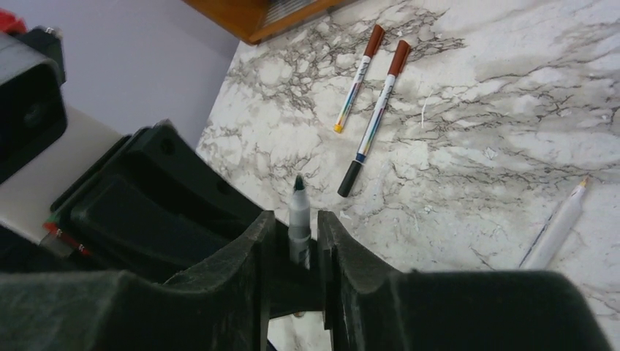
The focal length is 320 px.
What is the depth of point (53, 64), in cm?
11.1
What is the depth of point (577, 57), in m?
0.235
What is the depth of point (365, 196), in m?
0.339
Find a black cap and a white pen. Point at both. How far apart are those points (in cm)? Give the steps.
Black cap: pixel (347, 183), depth ≈ 35.1 cm
White pen: pixel (554, 233), depth ≈ 21.3 cm
Offset across the image ≈ 13.0 cm
Depth offset = 35.1 − 21.3 = 13.8 cm
Total distance = √(offset across the image² + depth offset²) = √(13.0² + 13.8²) = 19.0 cm
